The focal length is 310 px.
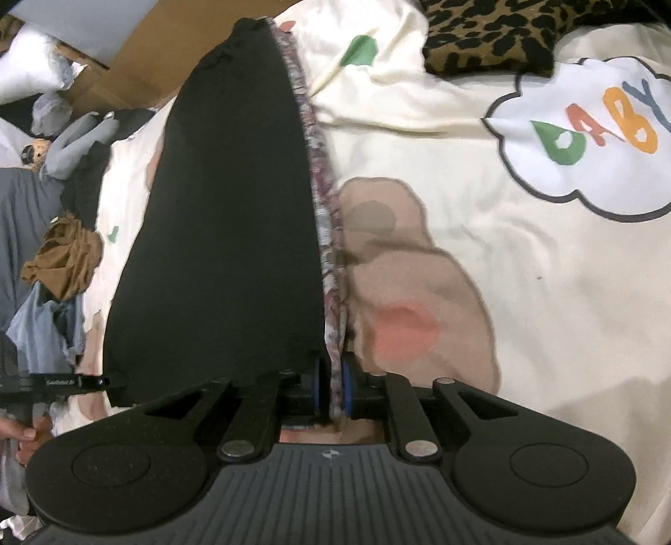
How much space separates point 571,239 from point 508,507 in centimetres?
14.0

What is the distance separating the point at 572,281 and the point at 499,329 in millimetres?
46

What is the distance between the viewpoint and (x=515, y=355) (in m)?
0.13

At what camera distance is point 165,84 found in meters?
0.65

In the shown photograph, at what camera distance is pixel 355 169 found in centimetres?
20.9

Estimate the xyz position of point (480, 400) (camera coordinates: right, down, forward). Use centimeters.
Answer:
(3.9, 3.1, 7.3)

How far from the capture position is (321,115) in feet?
0.79

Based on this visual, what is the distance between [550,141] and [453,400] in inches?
6.29

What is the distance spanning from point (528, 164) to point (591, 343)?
10.4 cm

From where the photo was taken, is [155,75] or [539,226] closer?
[539,226]

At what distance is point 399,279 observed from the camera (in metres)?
0.17

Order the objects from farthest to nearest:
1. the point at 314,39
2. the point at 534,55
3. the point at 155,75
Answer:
the point at 155,75
the point at 314,39
the point at 534,55

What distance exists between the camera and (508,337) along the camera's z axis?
0.13 metres

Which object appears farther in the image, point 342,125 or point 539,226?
point 342,125

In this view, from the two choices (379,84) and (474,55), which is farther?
(379,84)

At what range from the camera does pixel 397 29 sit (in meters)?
0.20

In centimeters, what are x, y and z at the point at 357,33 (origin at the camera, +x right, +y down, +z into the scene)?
(2.5, -26.3, 24.7)

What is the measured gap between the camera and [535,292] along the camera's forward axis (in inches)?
5.13

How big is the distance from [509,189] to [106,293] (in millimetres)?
614

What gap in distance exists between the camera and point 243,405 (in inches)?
2.84

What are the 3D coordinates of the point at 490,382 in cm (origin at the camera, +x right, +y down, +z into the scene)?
(7.7, 4.8, 13.3)

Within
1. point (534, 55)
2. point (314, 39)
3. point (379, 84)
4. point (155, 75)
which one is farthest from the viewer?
point (155, 75)

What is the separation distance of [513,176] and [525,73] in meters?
0.08
